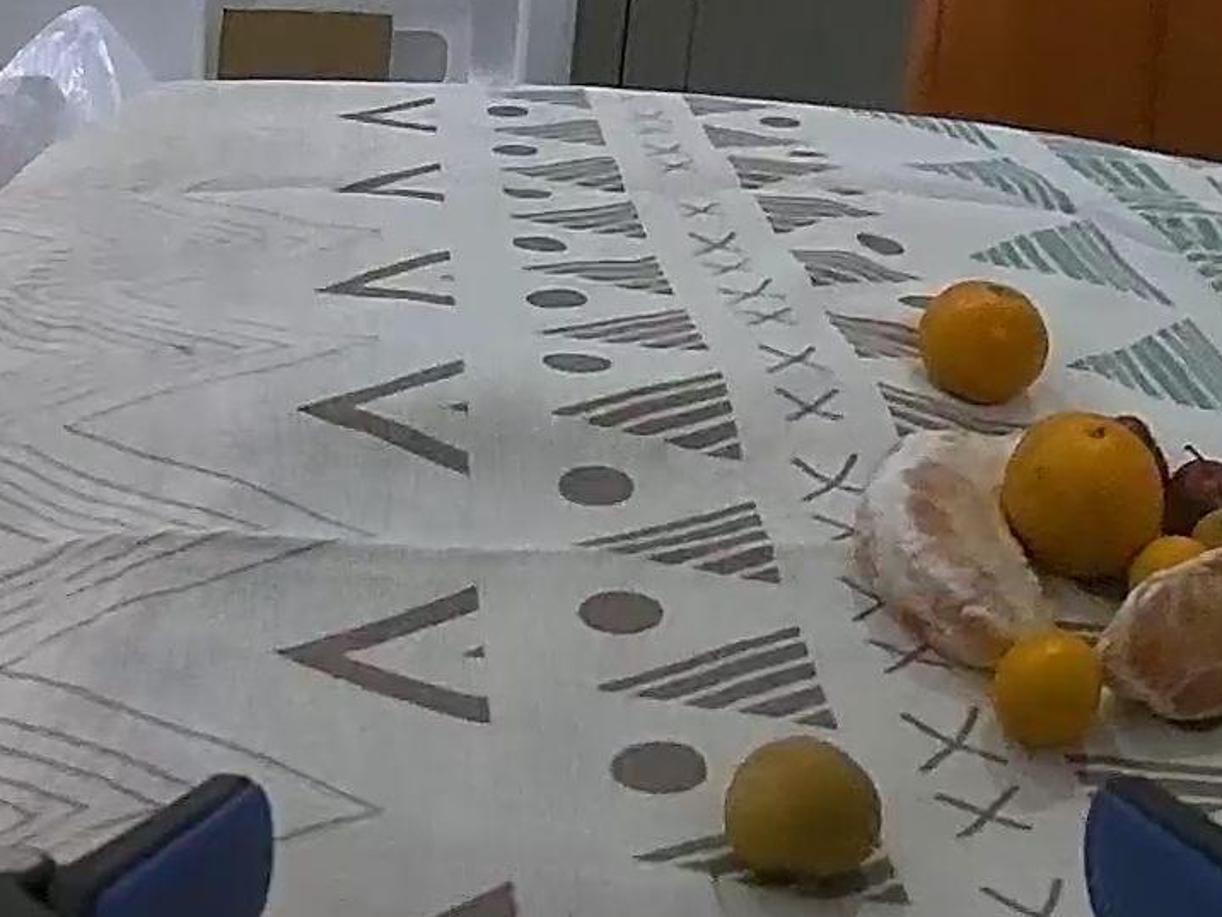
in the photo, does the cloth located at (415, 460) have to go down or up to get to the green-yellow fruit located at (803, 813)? down
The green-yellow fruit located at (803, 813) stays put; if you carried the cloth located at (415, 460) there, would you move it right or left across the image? right
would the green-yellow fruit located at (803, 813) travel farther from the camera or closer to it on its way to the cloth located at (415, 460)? farther
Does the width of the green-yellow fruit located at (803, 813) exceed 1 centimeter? Yes
